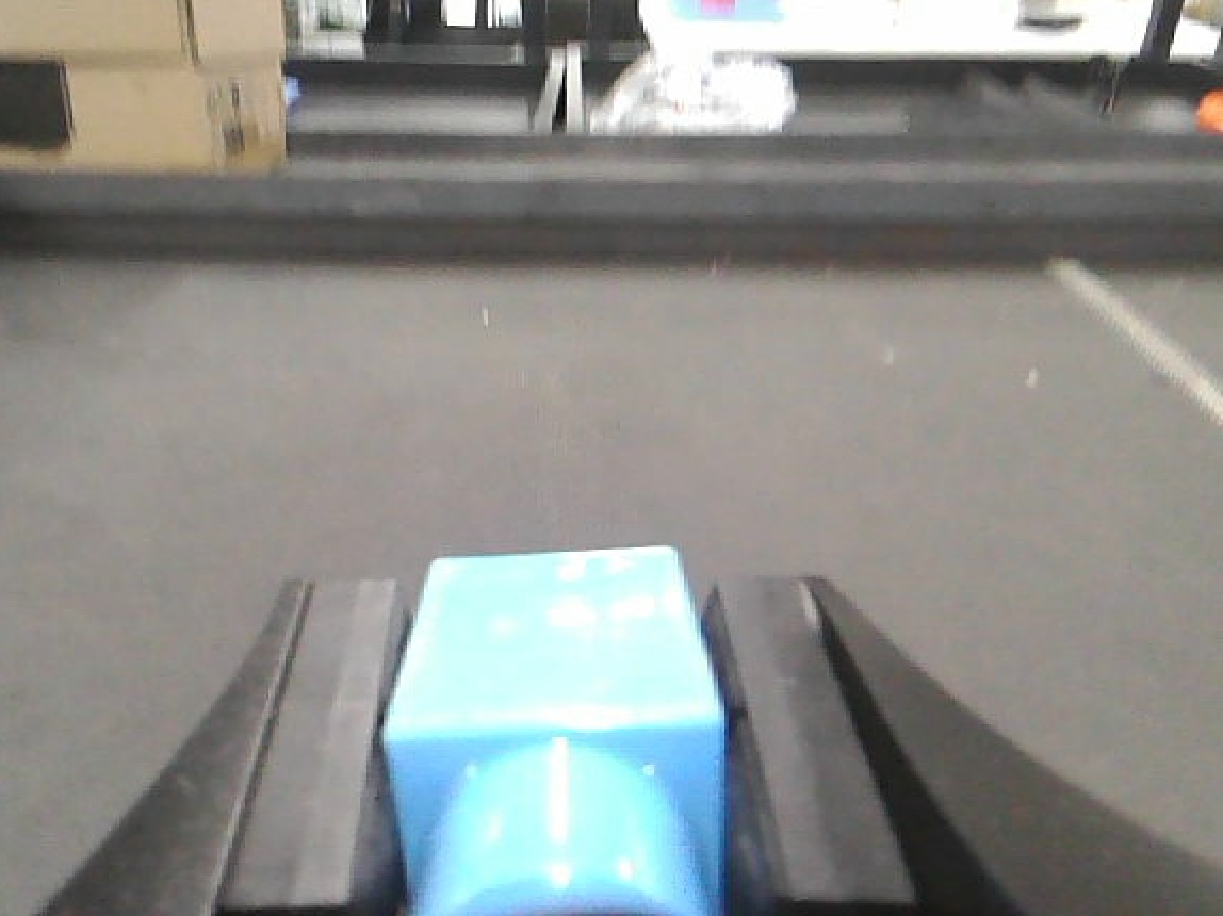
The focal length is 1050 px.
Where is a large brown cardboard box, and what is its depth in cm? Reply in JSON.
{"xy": [37, 116], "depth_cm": 87.4}
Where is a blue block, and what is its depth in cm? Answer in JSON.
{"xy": [555, 733], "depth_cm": 9.3}
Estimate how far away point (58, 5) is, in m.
0.84
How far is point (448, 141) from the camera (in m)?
1.09
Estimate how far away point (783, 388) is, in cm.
70.5
